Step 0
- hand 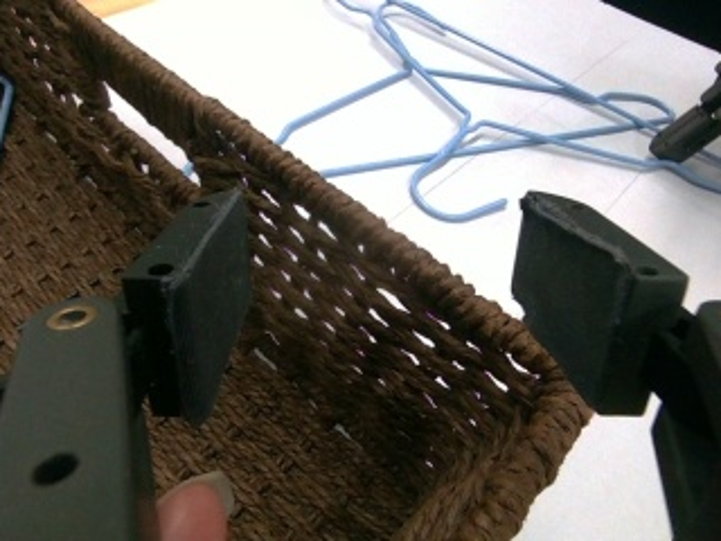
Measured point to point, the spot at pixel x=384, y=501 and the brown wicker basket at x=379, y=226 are 125 millimetres apart.
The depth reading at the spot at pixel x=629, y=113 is 403 millimetres.
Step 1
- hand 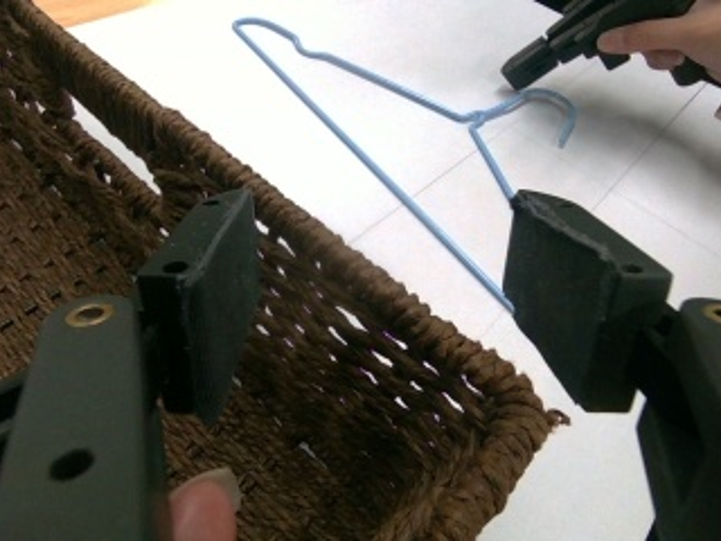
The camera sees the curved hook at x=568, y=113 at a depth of 423 millimetres.
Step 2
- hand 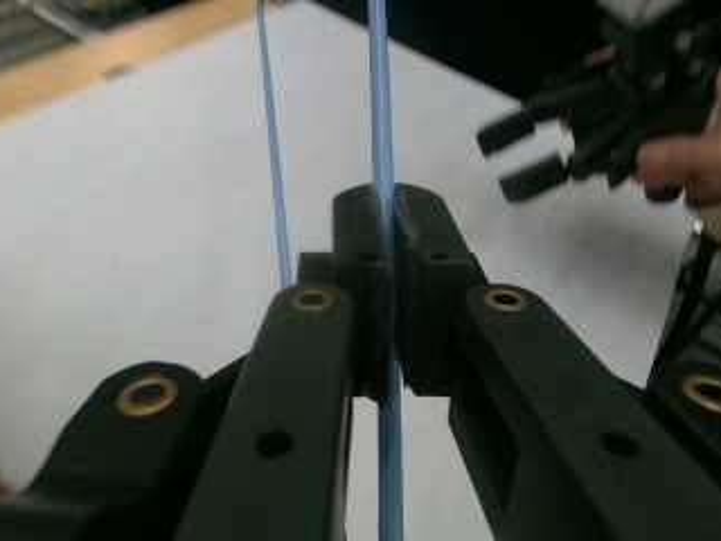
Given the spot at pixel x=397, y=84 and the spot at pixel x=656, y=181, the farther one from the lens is the spot at pixel x=397, y=84.
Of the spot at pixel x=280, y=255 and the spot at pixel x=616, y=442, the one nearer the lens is the spot at pixel x=616, y=442.
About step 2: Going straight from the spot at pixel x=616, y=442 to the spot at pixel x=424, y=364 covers 38 millimetres.
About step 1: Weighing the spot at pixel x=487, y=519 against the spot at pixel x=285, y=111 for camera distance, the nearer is the spot at pixel x=487, y=519.
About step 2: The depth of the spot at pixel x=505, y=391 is 66 millimetres.
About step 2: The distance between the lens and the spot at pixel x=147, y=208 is 341 millimetres.
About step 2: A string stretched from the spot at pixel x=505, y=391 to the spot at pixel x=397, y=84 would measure 481 millimetres.
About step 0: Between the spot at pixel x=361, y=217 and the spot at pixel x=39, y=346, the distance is 89 millimetres.
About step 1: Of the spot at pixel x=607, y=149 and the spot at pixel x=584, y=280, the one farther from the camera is the spot at pixel x=607, y=149.
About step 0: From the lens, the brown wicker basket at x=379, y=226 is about 137 millimetres away.
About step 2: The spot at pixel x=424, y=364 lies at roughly 90 millimetres from the camera.
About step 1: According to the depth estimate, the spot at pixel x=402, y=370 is 137 millimetres from the camera.
